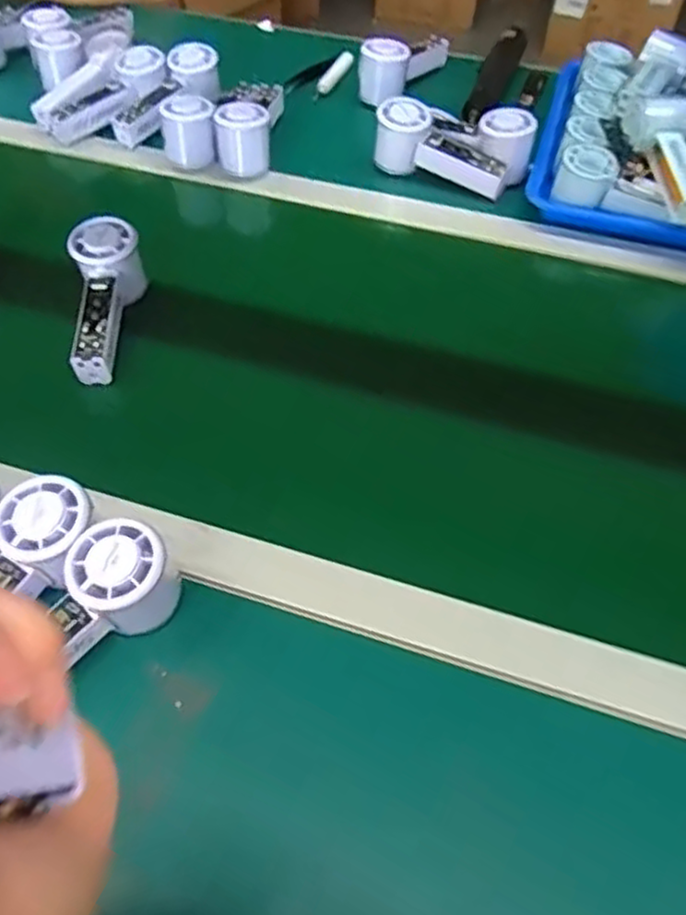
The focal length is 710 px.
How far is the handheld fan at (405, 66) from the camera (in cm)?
88.8
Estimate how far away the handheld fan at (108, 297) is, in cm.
60.5
